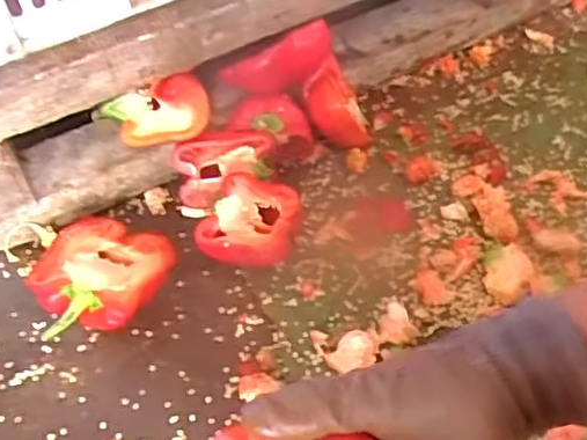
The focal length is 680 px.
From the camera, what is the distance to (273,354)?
20.66 inches

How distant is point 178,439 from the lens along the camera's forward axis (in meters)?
0.496

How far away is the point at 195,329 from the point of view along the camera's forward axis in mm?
549

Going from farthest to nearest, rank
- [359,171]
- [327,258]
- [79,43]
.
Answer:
[359,171]
[327,258]
[79,43]

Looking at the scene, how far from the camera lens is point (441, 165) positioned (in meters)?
0.635

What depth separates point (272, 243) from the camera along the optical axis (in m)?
0.552

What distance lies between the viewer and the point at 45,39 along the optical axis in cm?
50.9

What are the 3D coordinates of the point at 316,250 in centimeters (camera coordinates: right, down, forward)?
(2.0, 2.6, 57.7)

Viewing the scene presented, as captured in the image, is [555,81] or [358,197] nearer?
[358,197]

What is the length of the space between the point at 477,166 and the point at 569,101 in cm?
14.2

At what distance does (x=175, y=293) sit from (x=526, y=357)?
331 mm

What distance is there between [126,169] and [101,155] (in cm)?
2.6

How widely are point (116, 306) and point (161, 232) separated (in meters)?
0.111

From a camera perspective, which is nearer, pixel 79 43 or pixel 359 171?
pixel 79 43

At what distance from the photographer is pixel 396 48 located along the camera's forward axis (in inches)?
27.12

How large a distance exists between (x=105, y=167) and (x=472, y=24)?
0.410 m

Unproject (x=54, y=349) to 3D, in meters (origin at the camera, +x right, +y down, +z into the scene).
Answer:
(-0.185, 0.100, 0.542)

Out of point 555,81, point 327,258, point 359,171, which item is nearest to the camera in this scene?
point 327,258

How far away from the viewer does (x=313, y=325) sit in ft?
1.755

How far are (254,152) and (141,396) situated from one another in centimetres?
22.3

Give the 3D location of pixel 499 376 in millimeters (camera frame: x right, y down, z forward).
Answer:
(93, 71, 305)

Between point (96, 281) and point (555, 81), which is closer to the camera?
point (96, 281)

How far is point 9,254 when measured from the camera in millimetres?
587
